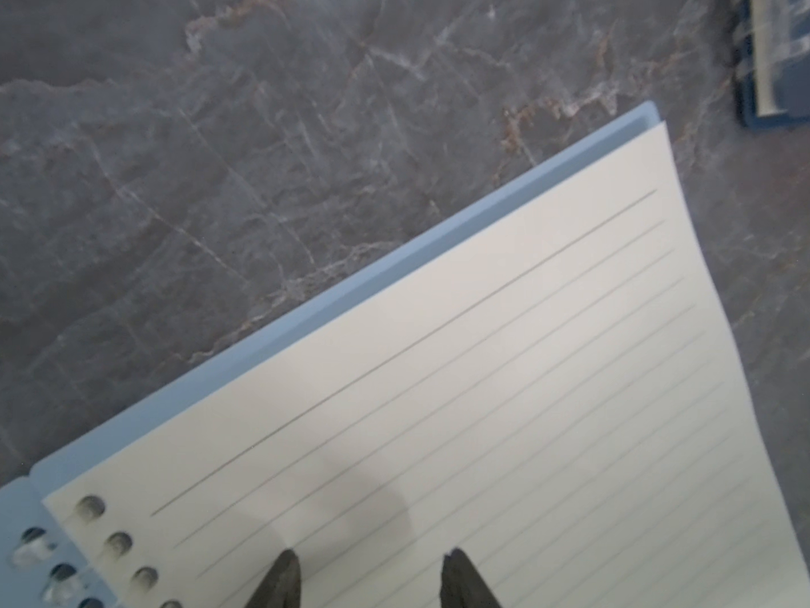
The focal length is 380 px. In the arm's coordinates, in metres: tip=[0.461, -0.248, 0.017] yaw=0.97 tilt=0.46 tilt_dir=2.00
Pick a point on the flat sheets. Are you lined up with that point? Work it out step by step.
Flat sheets: pixel (542, 413)
Spot straight below the gripper: (366, 541)
Offset right in the picture ≈ 0.053 m
Offset up in the picture ≈ 0.029 m
Picture right, in the arm's axes = (cos(yaw), sin(yaw)) = (cos(0.97), sin(0.97)) = (0.565, 0.825)
Picture up, in the arm's axes = (-sin(yaw), cos(yaw)) = (-0.825, 0.565)
Move = offset right × picture right + offset up × picture up = 0.053 × (0.565, 0.825) + 0.029 × (-0.825, 0.565) = (0.006, 0.060) m
Goal = tip + move = (0.461, -0.248) + (0.006, 0.060) = (0.467, -0.188) m
Distance to move = √(0.006² + 0.060²) = 0.060 m
Lined up (within 0.02 m)? 0.060 ≥ 0.02, so no
